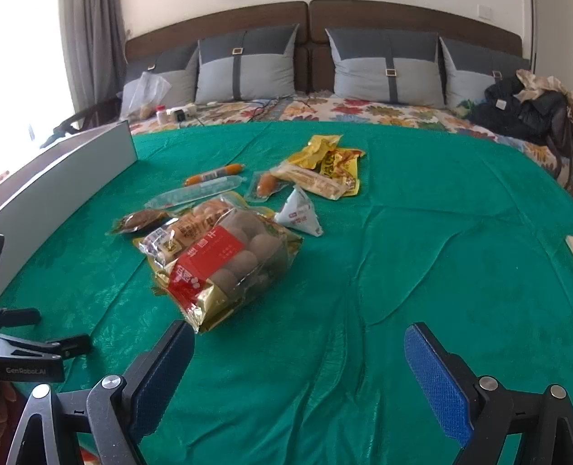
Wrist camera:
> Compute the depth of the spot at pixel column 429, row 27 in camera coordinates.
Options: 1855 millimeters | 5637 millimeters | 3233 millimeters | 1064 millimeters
1064 millimeters
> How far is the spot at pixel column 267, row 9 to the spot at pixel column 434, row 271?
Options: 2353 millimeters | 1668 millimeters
1668 millimeters
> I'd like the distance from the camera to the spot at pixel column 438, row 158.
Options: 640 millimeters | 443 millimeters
443 millimeters
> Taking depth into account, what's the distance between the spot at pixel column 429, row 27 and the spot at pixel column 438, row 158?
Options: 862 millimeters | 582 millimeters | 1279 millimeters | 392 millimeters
1279 millimeters
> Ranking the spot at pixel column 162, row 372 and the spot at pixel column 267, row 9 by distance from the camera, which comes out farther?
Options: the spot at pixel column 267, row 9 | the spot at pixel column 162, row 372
the spot at pixel column 267, row 9
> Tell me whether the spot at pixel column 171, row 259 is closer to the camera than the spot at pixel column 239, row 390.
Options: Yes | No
No
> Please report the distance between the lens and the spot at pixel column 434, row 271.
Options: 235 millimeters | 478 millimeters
235 millimeters
